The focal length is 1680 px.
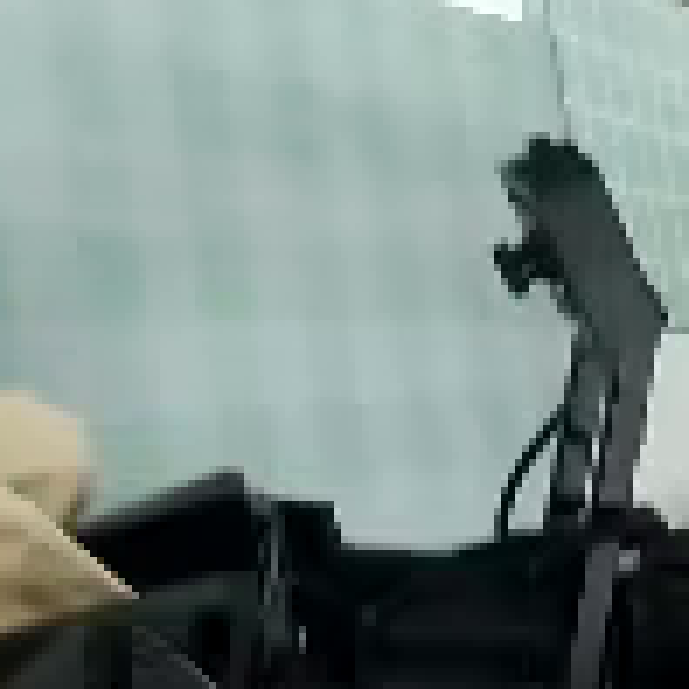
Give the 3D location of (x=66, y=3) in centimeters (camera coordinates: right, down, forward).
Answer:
(-10.6, -13.1, 63.9)

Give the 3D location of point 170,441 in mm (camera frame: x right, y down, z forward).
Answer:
(-67, 38, 644)

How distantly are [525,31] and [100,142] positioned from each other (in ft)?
1.396

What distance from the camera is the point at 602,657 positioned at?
41.9 centimetres

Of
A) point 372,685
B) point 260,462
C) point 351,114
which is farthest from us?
point 351,114

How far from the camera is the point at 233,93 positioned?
728mm

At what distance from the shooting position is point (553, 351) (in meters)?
0.961

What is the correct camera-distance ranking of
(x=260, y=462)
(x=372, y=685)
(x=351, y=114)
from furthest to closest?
(x=351, y=114) → (x=260, y=462) → (x=372, y=685)

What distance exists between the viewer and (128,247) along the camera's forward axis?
644 mm

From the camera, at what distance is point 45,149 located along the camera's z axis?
612mm

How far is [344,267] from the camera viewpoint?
781 millimetres

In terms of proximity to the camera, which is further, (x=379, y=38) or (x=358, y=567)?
(x=379, y=38)

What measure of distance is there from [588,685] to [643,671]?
14mm

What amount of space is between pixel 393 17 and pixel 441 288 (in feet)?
0.462

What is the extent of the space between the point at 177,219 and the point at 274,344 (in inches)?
3.03

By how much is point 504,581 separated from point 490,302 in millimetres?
490

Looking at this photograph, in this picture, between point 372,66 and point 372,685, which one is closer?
point 372,685

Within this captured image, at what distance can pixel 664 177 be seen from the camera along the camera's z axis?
1.157m

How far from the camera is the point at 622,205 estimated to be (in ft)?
3.562

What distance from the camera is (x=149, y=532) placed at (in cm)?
44.0

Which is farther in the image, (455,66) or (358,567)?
(455,66)

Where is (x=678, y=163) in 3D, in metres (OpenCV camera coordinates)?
(0.226, -0.123, 1.187)

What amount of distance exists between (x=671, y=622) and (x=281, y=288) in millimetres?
344
